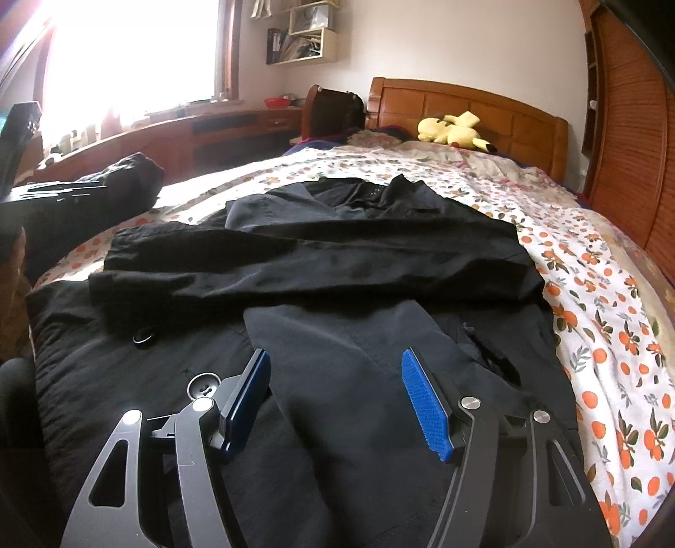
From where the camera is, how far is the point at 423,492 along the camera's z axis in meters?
0.079

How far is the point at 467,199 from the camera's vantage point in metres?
0.550

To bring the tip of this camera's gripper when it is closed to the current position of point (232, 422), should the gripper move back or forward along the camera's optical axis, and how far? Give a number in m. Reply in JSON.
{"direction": "back", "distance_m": 0.060}

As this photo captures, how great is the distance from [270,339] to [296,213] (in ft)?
0.869

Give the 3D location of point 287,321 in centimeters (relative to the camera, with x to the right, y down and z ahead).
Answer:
(-3.4, 2.4, 17.1)

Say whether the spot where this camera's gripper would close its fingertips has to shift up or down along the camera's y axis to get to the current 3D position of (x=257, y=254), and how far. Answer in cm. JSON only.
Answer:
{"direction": "up", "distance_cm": 6.7}

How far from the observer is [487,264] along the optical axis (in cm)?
22.4

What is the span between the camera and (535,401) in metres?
0.111

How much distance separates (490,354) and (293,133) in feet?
6.420

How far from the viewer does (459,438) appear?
2.41 inches

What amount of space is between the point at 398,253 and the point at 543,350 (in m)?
0.160

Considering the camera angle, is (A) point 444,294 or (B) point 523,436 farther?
(A) point 444,294

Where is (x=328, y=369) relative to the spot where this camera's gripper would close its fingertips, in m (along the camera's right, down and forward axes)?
(-0.006, 0.008, 0.006)

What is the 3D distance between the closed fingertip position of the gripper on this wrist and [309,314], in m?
0.060

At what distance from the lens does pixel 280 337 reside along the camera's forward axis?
160 mm

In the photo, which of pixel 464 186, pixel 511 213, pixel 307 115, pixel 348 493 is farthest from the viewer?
pixel 307 115

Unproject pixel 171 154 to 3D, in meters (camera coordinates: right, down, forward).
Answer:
(-0.823, -0.653, 0.965)

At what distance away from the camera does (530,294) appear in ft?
0.708

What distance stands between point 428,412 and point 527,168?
5.530ft

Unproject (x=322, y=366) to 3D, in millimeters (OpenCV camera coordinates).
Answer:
(-8, 44, 138)

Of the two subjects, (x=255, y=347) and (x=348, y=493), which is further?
(x=255, y=347)

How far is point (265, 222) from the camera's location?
1.149 feet

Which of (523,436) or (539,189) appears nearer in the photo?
(523,436)

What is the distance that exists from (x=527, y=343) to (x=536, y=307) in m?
0.065

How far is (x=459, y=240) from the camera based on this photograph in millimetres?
278

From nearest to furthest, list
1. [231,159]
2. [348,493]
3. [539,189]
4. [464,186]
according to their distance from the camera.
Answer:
1. [348,493]
2. [464,186]
3. [539,189]
4. [231,159]

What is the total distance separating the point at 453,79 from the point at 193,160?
5.910ft
